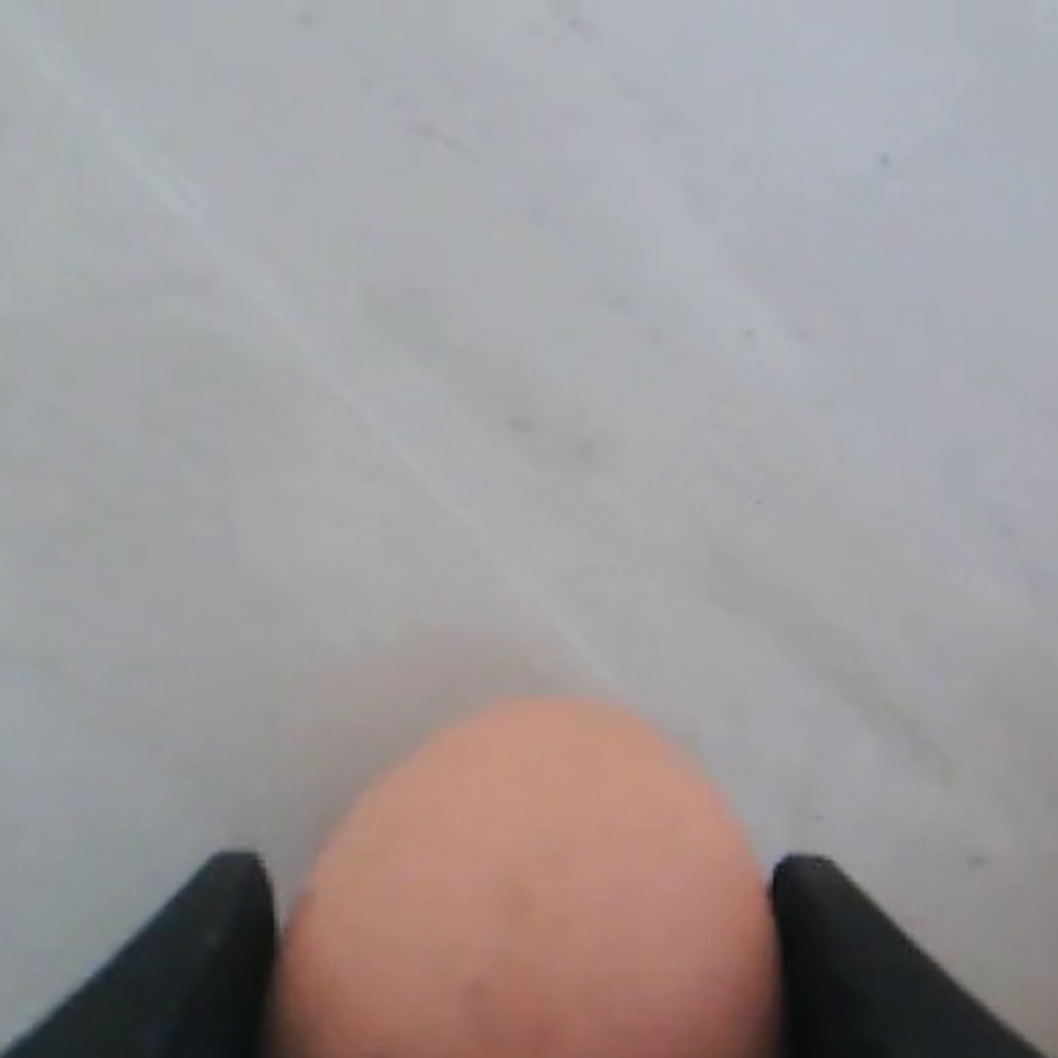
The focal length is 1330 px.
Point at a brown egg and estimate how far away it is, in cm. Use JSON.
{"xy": [522, 1051], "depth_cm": 8.7}
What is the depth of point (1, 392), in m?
0.122
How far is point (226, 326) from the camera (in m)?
0.126
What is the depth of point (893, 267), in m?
0.143
